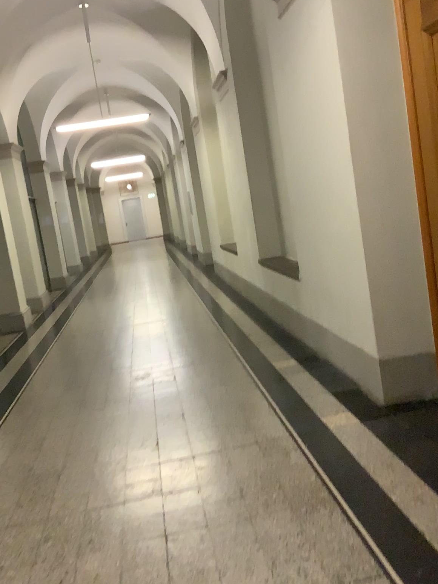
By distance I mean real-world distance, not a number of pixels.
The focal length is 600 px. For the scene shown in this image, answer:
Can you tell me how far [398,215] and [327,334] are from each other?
1345 millimetres

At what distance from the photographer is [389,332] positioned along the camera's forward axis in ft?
12.9

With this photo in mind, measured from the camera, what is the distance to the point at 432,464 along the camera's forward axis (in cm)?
311

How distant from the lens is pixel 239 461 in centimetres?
345

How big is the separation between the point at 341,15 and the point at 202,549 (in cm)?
308

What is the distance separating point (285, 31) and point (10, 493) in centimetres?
374

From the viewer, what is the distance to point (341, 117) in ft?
12.3

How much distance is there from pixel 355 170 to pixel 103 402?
2.64 meters

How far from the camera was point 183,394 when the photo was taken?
15.7 feet

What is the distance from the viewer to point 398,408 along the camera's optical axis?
12.9 feet

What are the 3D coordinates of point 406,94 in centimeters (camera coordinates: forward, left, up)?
(339, -106, 112)

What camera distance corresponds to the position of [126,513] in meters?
3.06

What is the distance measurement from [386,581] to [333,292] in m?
2.49

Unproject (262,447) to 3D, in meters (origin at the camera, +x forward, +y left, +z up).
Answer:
(3.60, -0.25, -0.91)

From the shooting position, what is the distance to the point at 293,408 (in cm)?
412

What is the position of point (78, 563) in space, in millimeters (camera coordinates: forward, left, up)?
(2674, 613, -1184)

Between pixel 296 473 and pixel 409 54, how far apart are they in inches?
92.2

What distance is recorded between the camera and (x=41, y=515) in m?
3.17
